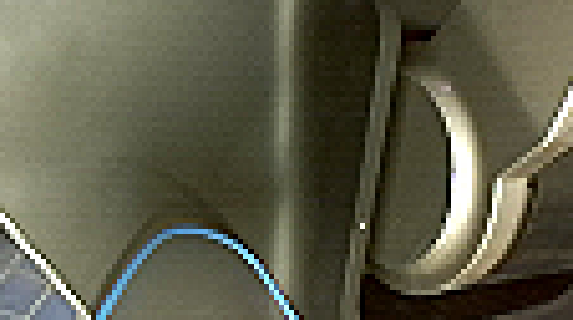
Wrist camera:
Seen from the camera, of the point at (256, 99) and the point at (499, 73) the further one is the point at (256, 99).
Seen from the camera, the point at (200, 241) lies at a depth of 228 millimetres.
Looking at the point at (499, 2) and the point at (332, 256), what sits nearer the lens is the point at (499, 2).
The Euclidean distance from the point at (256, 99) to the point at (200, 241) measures 78 millimetres.
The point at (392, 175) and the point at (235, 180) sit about 79 millimetres from each other.
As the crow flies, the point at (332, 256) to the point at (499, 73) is 117 millimetres.
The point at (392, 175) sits 227 millimetres from the camera.
